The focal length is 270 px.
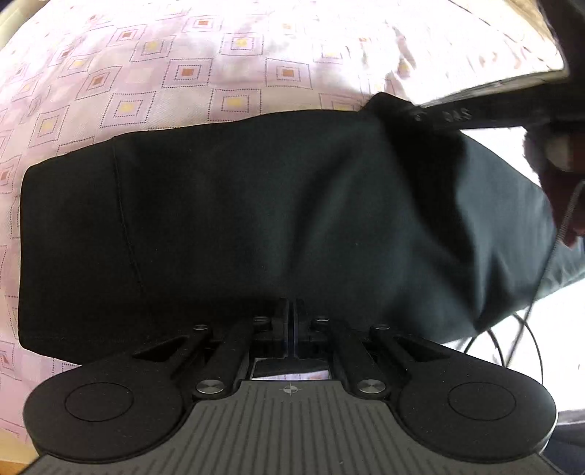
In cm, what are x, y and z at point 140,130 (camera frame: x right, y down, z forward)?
(-10.4, -7.6, 15.5)

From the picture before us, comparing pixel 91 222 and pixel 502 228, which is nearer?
pixel 91 222

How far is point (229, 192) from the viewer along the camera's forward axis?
152 millimetres

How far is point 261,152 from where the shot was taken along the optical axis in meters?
0.16

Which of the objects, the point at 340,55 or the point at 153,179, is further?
the point at 340,55

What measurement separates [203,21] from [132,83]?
0.10m

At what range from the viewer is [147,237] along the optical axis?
0.14 metres

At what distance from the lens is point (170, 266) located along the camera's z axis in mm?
142

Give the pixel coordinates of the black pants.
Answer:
(255, 204)

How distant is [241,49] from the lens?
0.615ft

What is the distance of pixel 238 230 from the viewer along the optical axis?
0.15 metres

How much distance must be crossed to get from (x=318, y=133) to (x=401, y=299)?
12.2 centimetres

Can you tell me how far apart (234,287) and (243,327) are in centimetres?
5.2

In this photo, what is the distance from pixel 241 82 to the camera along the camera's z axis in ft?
0.59

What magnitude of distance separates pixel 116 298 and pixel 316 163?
14.8cm

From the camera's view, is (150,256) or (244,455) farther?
(150,256)

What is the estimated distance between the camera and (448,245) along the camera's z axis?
0.574 feet

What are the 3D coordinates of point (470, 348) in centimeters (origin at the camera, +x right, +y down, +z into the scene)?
(15.6, 9.4, 18.5)
